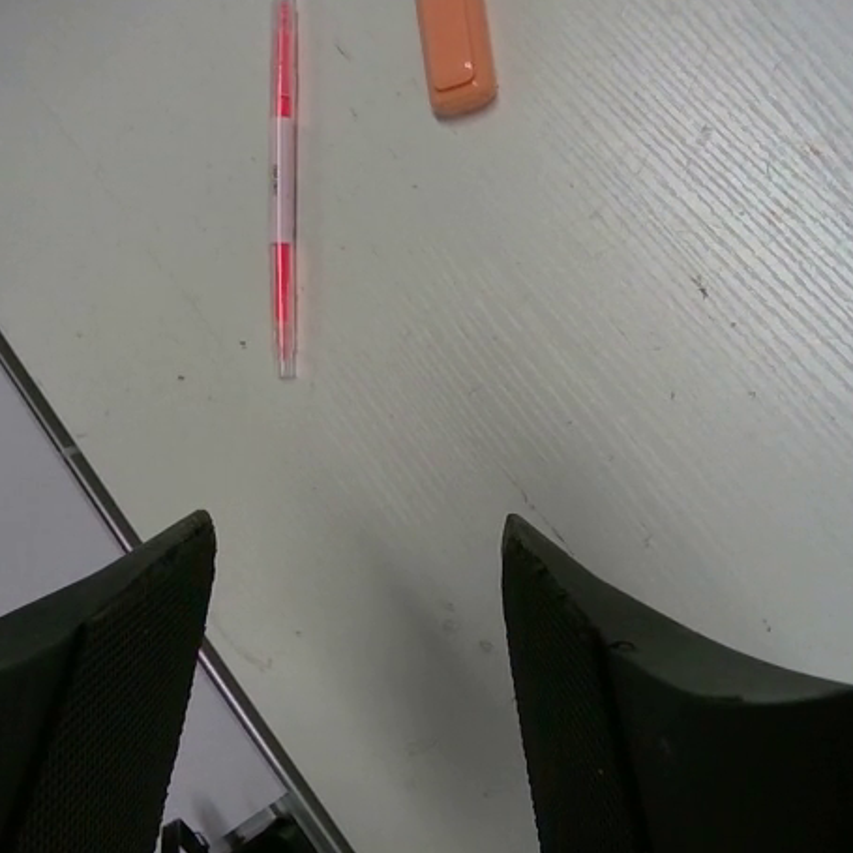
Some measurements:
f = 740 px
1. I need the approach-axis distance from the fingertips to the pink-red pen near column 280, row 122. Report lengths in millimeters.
197mm
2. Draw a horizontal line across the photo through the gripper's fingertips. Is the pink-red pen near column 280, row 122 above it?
Yes
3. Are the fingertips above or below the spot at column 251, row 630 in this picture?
Above
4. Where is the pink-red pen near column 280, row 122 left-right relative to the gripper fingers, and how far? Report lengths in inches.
Left 1.4in
